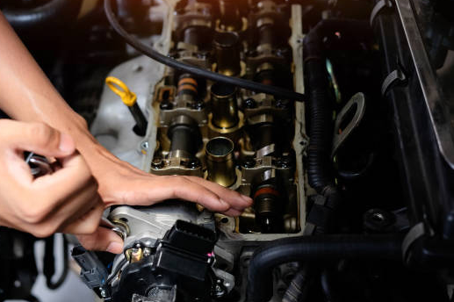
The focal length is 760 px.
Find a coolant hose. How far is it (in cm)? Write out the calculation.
Position in the image: (315, 255)
Endpoints: (248, 270), (401, 237)
Apparent size = √((401 − 248)² + (270 − 237)²) = 157 px
Actual size ≈ 17.6 cm
Depth = focal length × actual size ÷ apparent size = 760 × 17.6 ÷ 157 = 85.2 cm
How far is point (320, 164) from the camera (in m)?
1.04
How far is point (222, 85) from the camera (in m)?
1.19
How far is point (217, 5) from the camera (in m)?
1.40
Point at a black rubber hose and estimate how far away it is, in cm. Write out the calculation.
Position in the image: (322, 98)
Endpoints: (317, 191), (329, 19)
Apparent size = √((329 − 317)² + (191 − 19)²) = 172 px
Actual size ≈ 25.1 cm
Depth = focal length × actual size ÷ apparent size = 760 × 25.1 ÷ 172 = 110.9 cm
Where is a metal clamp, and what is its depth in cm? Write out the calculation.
Position in the image: (412, 239)
Endpoints: (402, 258), (421, 222)
Apparent size = √((421 − 402)² + (258 − 222)²) = 41 px
Actual size ≈ 4.4 cm
Depth = focal length × actual size ÷ apparent size = 760 × 4.4 ÷ 41 = 81.6 cm
